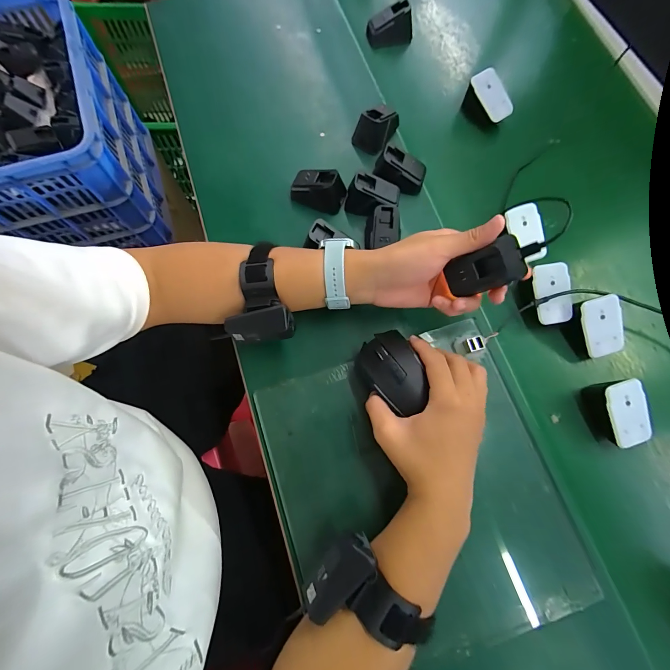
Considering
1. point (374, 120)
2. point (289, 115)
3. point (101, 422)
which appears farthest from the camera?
point (289, 115)

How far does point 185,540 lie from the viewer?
35.9 cm

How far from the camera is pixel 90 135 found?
504 millimetres

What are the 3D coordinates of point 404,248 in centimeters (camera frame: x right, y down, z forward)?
(6.5, -8.1, 30.5)

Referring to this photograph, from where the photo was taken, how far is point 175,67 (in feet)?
1.655

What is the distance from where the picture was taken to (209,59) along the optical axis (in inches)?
19.94

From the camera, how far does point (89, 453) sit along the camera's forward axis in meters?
0.288

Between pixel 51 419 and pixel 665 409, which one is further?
pixel 665 409

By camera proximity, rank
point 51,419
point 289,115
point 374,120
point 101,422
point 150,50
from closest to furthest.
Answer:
point 51,419
point 101,422
point 374,120
point 289,115
point 150,50

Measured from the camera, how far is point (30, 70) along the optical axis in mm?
601

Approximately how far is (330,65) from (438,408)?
529mm

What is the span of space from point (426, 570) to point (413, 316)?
0.259m

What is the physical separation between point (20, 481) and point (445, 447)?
31.2cm

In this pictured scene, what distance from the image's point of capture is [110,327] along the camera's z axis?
29.4cm

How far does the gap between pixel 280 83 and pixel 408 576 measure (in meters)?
0.638

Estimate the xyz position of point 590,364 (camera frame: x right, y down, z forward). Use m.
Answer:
(0.313, 0.036, 0.401)

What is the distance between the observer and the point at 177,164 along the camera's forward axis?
1.018m

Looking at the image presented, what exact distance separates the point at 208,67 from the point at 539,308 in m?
0.587

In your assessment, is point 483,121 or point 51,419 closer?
point 51,419

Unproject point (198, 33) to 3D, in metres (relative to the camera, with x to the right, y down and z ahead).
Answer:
(-0.217, -0.478, 0.518)

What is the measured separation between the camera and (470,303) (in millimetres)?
317

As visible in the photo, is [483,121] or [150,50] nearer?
[483,121]

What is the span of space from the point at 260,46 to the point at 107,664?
0.726 m
